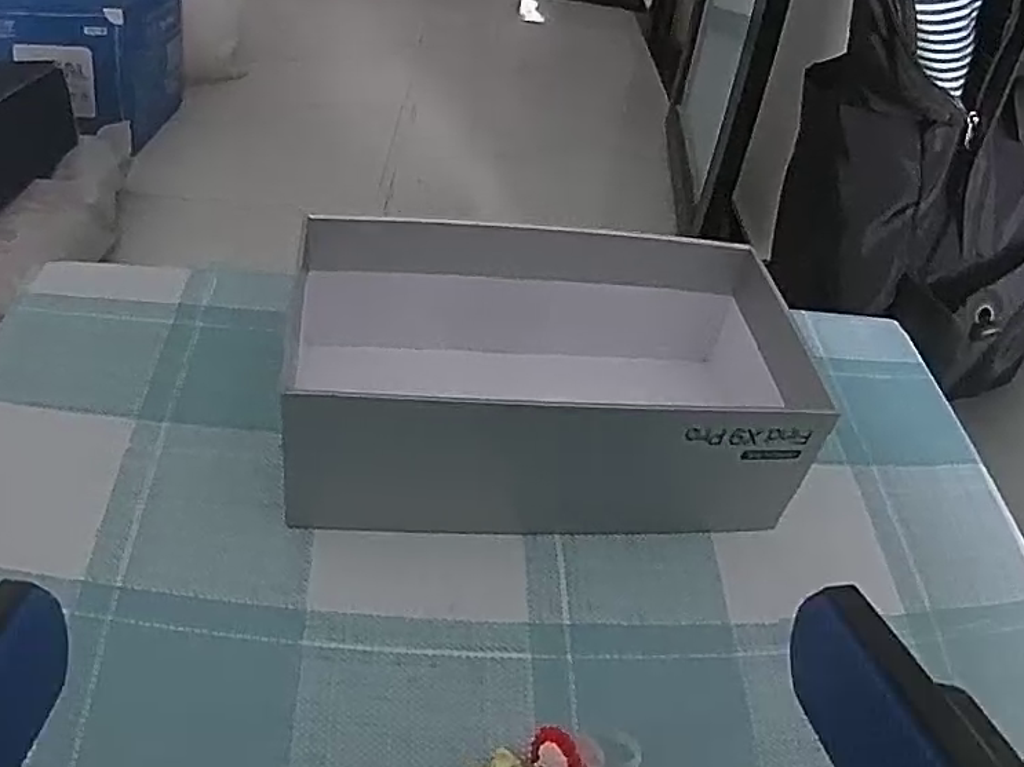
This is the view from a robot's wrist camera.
The estimated depth of the box near <575, 379> from the camera is thirty-four centimetres.
In real life, the box near <575, 379> is about twenty centimetres long.
The dark backpack has a depth from the camera of forty-seven centimetres.
